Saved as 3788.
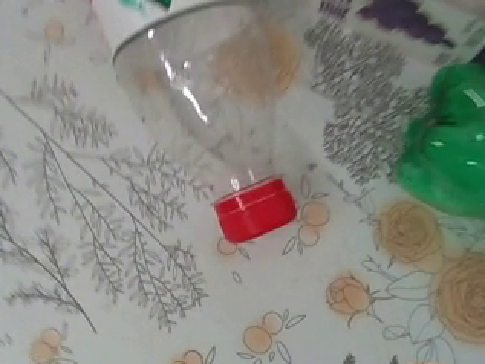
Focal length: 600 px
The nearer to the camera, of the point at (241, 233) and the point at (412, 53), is the point at (241, 233).
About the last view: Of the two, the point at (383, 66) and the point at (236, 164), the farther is the point at (383, 66).
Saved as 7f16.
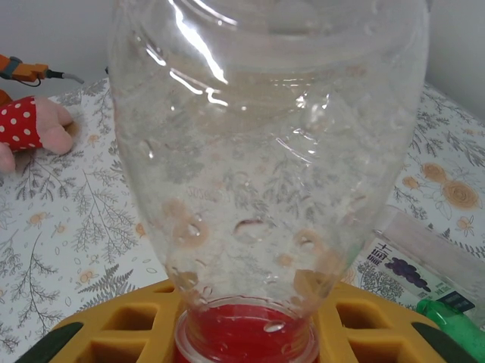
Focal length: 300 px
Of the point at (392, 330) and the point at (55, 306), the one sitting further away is the point at (55, 306).
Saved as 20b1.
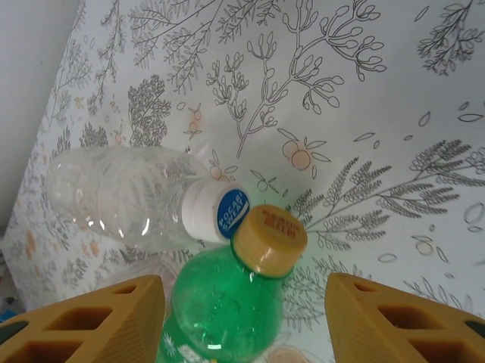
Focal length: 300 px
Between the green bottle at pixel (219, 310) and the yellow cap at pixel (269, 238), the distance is 1.7 inches.
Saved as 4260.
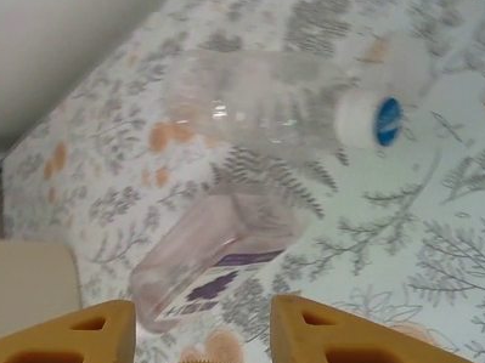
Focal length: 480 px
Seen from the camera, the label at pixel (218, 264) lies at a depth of 11.6 inches.
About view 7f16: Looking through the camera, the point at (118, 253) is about 13.8 inches away.
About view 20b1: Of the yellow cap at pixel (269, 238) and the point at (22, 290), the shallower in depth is the yellow cap at pixel (269, 238).
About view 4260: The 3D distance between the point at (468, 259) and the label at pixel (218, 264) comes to 5.3 inches.
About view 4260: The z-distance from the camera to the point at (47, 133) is 25.2 inches.
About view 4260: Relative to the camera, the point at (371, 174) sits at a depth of 11.3 inches.
